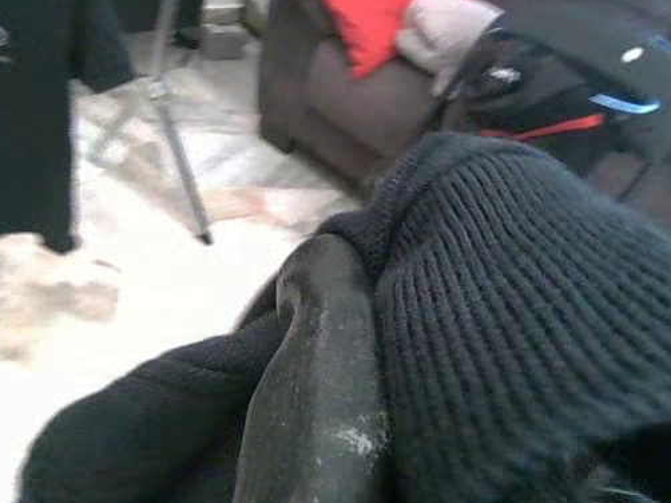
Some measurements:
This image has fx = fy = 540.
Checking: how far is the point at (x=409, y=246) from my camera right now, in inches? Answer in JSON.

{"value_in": 3.1}

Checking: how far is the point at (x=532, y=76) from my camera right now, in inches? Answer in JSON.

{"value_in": 29.7}

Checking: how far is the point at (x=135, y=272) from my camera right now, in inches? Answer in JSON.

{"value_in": 43.9}

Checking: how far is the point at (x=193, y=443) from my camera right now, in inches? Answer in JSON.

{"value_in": 3.9}

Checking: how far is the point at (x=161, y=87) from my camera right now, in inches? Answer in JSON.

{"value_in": 44.1}

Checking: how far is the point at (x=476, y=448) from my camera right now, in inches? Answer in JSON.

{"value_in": 2.7}

